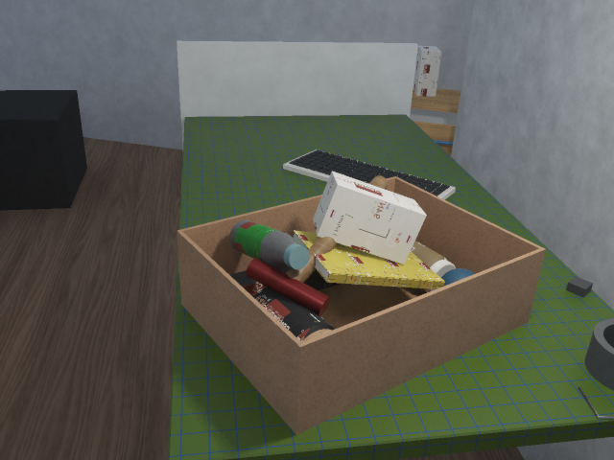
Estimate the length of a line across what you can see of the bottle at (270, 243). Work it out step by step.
Real size ~ 4.2 cm
Edges: (264, 261), (275, 230)
Size in the image = sqrt((275 - 264)**2 + (261 - 230)**2) = 33 px
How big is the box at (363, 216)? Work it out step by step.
Real size ~ 14.1 cm
Edges: (320, 202), (417, 235)
Size in the image = sqrt((417 - 320)**2 + (235 - 202)**2) = 102 px
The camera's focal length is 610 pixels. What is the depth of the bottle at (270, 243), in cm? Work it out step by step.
Distance from the camera = focal length * real size / size in the image = 610 * 4.2 / 33 = 77.6 cm
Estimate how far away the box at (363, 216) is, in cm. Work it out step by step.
Distance from the camera = focal length * real size / size in the image = 610 * 14.1 / 102 = 84.3 cm
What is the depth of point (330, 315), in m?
0.869
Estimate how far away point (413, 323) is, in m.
0.713
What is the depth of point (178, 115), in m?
3.397
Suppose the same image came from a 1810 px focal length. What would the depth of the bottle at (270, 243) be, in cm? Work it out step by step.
Distance from the camera = focal length * real size / size in the image = 1810 * 4.2 / 33 = 230.4 cm
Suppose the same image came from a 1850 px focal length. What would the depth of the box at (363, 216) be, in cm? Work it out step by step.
Distance from the camera = focal length * real size / size in the image = 1850 * 14.1 / 102 = 255.7 cm
